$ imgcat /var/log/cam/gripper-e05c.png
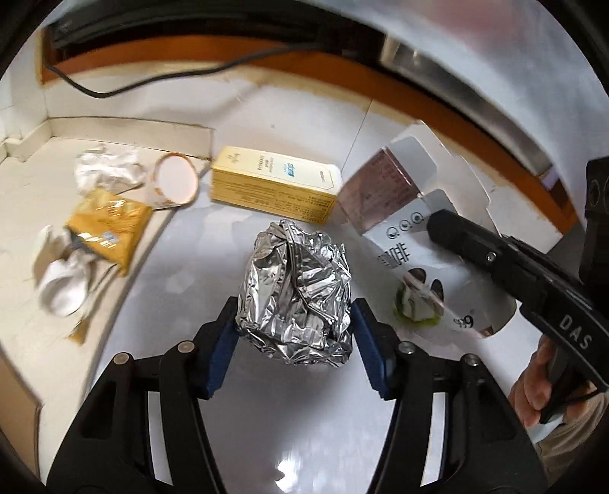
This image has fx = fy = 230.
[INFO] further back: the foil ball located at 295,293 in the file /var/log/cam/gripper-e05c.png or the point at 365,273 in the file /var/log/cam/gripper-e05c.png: The point at 365,273 in the file /var/log/cam/gripper-e05c.png
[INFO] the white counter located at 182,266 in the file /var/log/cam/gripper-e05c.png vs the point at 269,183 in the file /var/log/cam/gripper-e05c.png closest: The white counter located at 182,266 in the file /var/log/cam/gripper-e05c.png
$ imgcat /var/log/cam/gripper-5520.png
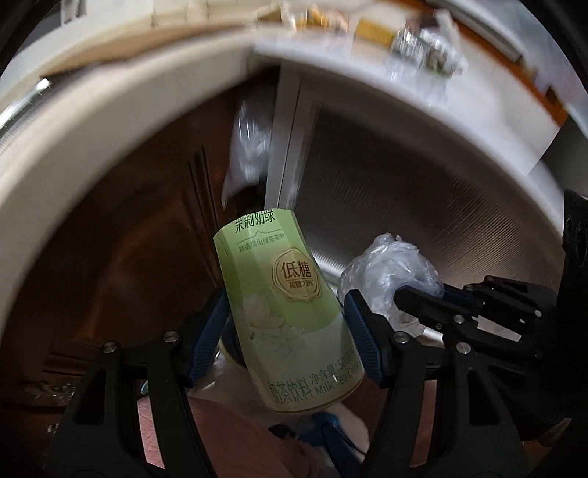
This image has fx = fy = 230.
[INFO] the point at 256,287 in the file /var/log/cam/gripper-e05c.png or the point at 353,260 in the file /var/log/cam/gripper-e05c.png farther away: The point at 353,260 in the file /var/log/cam/gripper-e05c.png
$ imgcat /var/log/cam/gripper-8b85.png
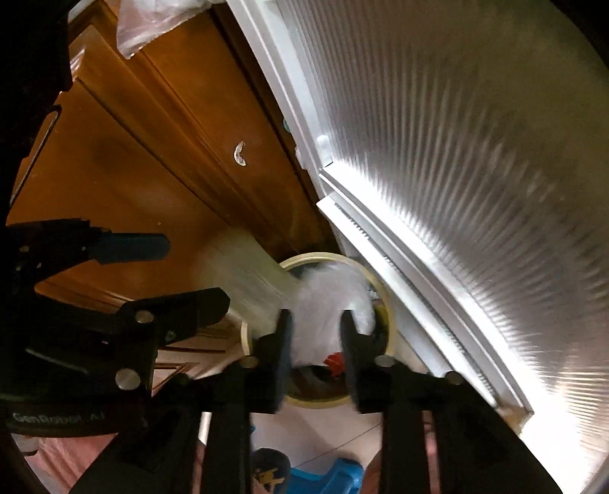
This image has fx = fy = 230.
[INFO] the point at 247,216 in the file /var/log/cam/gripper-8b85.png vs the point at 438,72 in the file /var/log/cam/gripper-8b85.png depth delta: 226 mm
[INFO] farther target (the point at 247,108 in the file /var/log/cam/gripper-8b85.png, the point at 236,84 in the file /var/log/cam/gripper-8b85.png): The point at 247,108 in the file /var/log/cam/gripper-8b85.png
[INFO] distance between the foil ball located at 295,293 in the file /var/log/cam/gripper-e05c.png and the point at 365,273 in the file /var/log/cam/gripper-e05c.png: 105 mm
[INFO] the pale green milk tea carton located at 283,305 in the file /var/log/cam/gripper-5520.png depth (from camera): 97 mm
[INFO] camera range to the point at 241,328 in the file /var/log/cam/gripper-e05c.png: 100 mm
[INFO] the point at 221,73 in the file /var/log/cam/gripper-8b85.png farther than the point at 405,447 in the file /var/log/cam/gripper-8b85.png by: 107 mm
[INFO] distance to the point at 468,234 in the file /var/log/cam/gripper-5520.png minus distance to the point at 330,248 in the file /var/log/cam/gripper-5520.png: -152 mm
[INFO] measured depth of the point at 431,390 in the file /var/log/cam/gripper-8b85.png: 66 mm
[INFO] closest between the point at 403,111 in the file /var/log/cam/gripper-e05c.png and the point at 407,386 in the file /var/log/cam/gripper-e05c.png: The point at 407,386 in the file /var/log/cam/gripper-e05c.png
